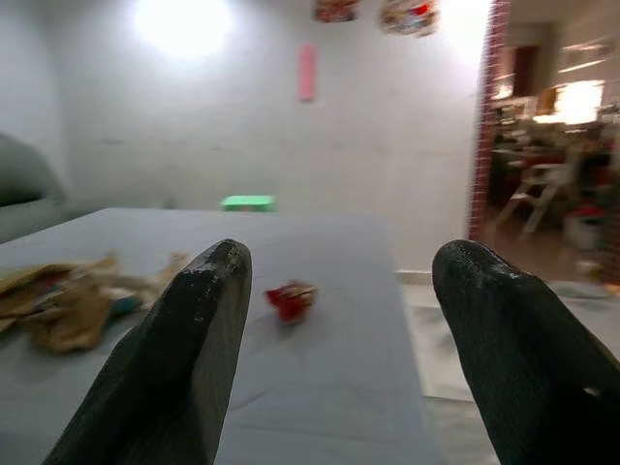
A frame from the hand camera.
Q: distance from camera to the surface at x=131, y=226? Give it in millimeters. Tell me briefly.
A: The camera is separated from the surface at x=131, y=226 by 908 mm.
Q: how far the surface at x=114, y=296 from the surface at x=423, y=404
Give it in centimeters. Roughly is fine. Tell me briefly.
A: As the crow flies, the surface at x=114, y=296 to the surface at x=423, y=404 is 35 cm.
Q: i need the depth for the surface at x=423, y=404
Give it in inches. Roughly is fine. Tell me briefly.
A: In camera coordinates, the surface at x=423, y=404 has a depth of 13 in.
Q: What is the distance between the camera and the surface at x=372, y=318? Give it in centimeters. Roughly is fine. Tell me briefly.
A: The range from the camera to the surface at x=372, y=318 is 46 cm.
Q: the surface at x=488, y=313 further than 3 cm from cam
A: Yes.
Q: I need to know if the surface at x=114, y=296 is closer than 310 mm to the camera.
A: No.
